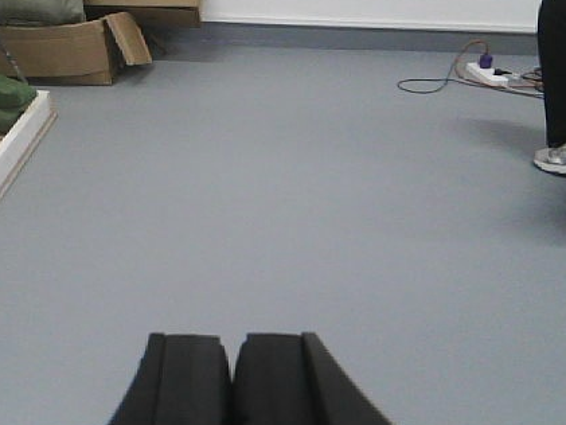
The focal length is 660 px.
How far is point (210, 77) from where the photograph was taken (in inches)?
108.61

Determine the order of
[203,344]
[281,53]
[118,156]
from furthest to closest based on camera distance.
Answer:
[281,53] > [118,156] > [203,344]

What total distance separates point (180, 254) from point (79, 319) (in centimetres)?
32.4

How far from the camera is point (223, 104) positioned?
99.20 inches

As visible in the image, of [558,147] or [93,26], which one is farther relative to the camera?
[93,26]

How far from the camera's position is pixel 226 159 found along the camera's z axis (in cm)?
214.0

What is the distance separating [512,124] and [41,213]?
1.68 metres

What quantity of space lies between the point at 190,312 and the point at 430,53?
6.853 ft

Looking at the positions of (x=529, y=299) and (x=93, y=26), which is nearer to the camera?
(x=529, y=299)

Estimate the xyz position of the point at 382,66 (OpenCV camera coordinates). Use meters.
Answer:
(0.434, -0.642, 2.960)

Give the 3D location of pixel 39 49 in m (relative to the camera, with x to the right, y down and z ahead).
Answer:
(-0.930, -0.627, 2.485)

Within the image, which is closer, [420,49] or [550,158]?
[550,158]

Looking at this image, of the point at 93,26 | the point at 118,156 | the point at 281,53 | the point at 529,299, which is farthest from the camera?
the point at 281,53

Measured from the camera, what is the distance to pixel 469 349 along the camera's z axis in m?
1.46

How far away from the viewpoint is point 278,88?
2.69m

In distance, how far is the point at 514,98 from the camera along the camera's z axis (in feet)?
8.84

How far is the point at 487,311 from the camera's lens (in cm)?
157.2

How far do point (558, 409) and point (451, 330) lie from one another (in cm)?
26.3

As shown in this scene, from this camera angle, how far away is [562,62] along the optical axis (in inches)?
82.47

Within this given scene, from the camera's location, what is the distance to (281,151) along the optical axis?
2.21 m

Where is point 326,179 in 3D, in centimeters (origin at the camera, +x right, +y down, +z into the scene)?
(13.2, -10.2, 206.5)

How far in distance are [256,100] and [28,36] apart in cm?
89.4

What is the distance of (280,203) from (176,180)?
1.091 ft
